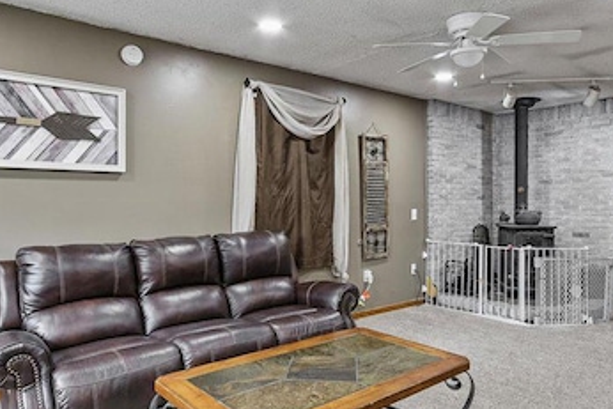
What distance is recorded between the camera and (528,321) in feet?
16.0

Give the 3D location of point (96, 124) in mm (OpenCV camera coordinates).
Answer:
(-1506, -577, 3586)

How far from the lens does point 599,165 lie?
5.89 m

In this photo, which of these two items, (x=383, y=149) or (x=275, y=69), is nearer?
(x=275, y=69)

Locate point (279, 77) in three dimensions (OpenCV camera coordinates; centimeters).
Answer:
(-25, -122, 466)

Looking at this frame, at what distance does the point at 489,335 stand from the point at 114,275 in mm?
3276

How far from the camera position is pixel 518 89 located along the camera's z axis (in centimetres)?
536

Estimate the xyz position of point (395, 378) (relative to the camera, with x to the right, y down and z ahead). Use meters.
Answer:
(0.40, 0.76, 2.14)

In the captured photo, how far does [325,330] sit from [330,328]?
0.17ft

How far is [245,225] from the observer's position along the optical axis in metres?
4.26

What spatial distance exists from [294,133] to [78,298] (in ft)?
7.94

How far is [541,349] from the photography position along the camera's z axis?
4.03m

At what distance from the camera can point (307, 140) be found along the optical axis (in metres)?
4.79

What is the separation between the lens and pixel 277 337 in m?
3.12

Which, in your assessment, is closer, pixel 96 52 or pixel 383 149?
pixel 96 52

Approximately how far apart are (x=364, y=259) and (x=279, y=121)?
1.80 m

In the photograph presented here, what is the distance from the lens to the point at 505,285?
5389 millimetres

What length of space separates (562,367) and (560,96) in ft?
11.4

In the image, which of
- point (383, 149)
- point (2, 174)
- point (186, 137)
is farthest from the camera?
point (383, 149)

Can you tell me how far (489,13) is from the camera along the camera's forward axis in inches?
123

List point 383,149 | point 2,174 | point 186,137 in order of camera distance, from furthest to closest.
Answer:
point 383,149 > point 186,137 > point 2,174

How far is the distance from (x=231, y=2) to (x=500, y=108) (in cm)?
462

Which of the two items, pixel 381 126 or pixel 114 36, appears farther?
pixel 381 126
